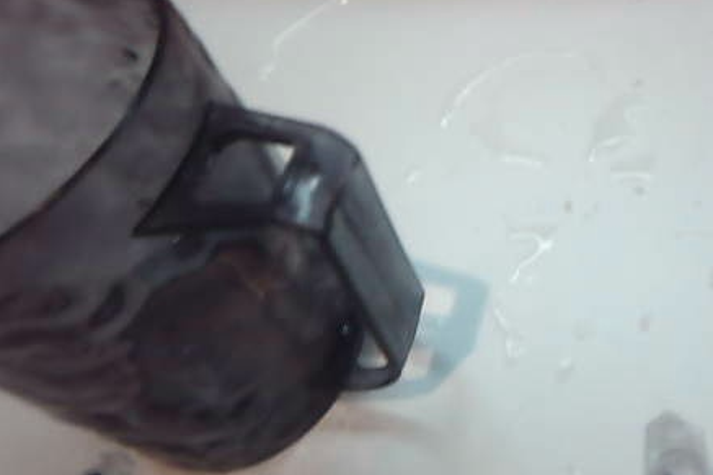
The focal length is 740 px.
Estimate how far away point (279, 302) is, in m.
0.16
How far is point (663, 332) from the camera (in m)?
0.17
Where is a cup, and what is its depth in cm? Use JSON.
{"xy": [116, 252], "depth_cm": 12.3}
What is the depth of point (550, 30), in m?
0.24
